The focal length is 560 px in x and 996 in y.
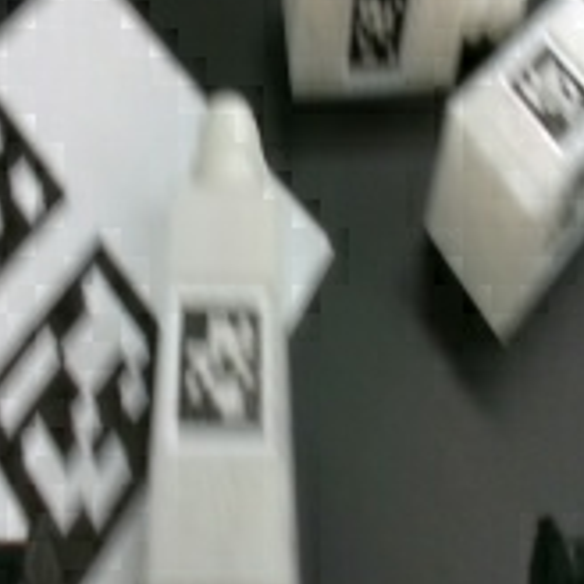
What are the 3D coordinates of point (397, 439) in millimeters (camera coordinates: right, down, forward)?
(29, 23, 159)

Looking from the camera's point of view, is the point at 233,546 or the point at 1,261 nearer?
the point at 233,546

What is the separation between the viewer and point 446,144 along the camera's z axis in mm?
171

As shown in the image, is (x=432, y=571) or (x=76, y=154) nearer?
(x=432, y=571)

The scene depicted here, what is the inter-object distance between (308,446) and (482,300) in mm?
61

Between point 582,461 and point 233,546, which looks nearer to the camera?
point 233,546

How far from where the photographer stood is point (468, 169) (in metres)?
0.167

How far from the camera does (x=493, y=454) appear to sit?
0.519ft

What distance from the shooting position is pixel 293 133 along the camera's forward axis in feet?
0.673

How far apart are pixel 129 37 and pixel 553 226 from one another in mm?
156

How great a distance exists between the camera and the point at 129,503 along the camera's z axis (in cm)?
14.6

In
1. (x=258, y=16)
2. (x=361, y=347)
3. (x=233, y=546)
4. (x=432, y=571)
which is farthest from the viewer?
(x=258, y=16)

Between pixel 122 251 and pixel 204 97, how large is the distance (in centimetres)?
5.0

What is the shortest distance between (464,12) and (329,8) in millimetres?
48

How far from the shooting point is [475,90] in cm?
16.9

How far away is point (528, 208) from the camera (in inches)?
6.07

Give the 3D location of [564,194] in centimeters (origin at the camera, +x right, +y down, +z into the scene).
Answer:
(7.6, -1.5, 16.0)

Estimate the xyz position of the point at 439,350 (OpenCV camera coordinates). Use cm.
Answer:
(4.4, 1.0, 17.1)

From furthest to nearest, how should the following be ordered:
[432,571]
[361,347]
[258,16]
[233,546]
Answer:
1. [258,16]
2. [361,347]
3. [432,571]
4. [233,546]

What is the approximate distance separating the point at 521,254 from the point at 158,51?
13.8 centimetres

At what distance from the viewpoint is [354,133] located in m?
0.206

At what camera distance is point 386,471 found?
0.155 meters

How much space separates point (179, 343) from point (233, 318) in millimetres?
13
